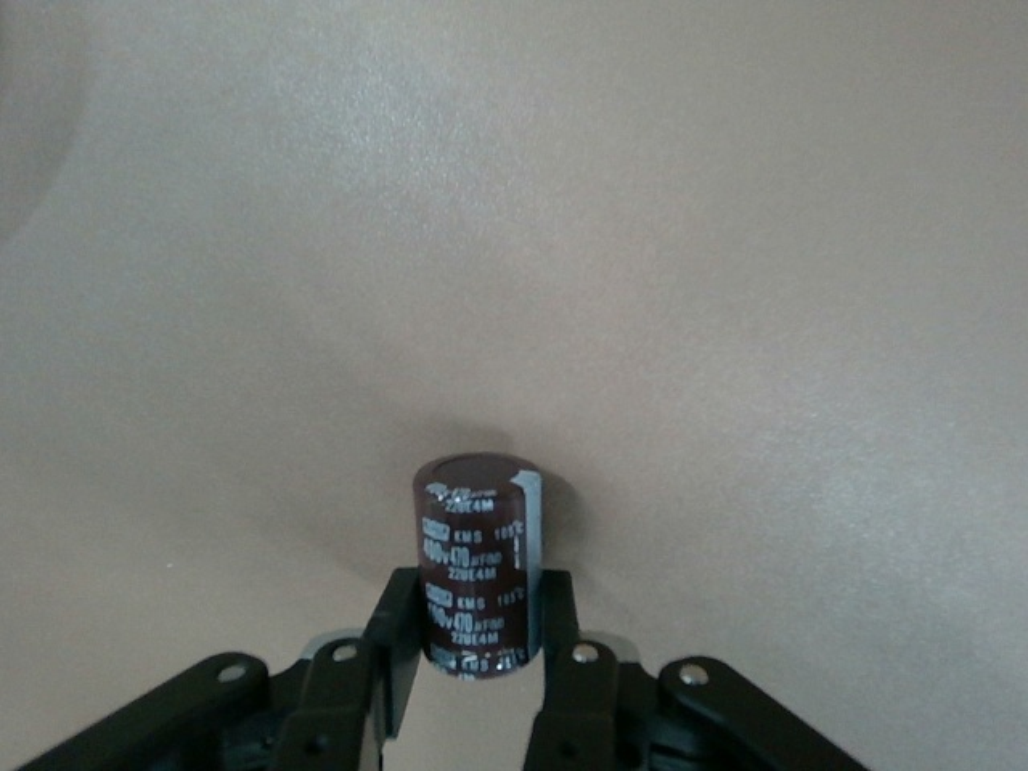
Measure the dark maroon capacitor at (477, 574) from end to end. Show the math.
Real size ≈ 5.2 cm
Edge pixels: (477, 453), (477, 678)
Size in pixels = 678 - 453 = 225 px
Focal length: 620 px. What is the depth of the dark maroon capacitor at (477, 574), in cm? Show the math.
Depth = focal length * real size / size in pixels = 620 * 5.2 / 225 = 14.3 cm
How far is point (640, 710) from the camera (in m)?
0.108
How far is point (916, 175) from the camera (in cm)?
15.4
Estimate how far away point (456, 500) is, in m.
0.136
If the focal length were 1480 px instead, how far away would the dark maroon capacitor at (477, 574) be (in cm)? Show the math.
Depth = focal length * real size / size in pixels = 1480 * 5.2 / 225 = 34.2 cm
